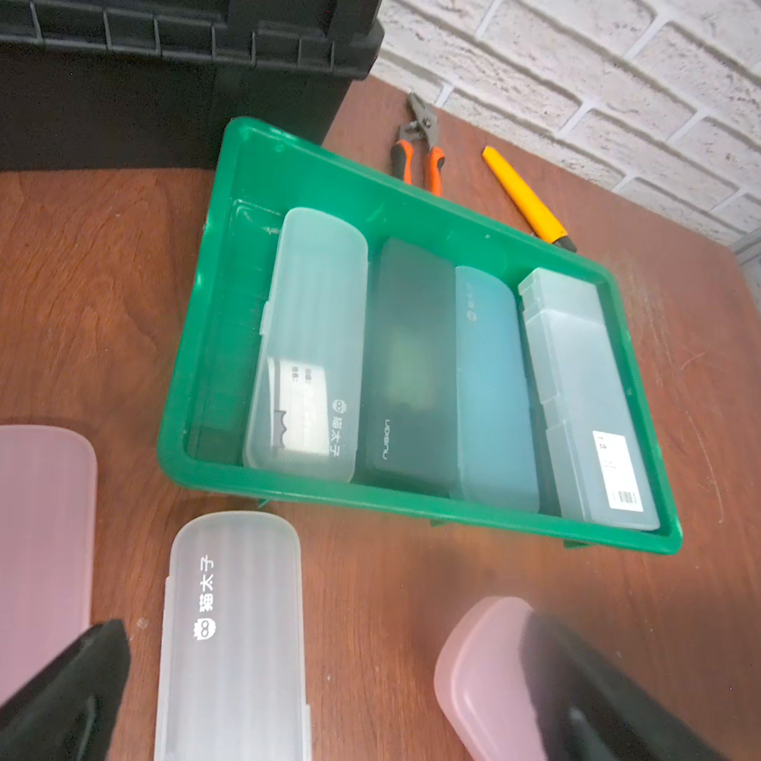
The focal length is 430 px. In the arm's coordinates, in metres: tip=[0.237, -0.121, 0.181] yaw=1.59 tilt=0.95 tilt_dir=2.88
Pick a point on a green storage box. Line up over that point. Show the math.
Green storage box: pixel (276, 172)
Going straight down, the gripper lands at: (221, 614)
Offset right in the image ≈ 0.009 m
Offset up in the image ≈ 0.288 m
Image right, in the arm's axes = (cos(yaw), sin(yaw)) = (cos(1.59), sin(1.59)) = (-0.019, 1.000)
Image up, in the arm's axes = (-sin(yaw), cos(yaw)) = (-1.000, -0.019)
Move = offset right × image right + offset up × image up = 0.009 × (-0.019, 1.000) + 0.288 × (-1.000, -0.019) = (-0.288, 0.004) m
Target = tip + move = (0.237, -0.121) + (-0.288, 0.004) = (-0.051, -0.117) m
Distance to move = √((-0.288)² + 0.004²) = 0.288 m
Lined up before the move (within 0.02 m)? 0.288 ≥ 0.02, so no
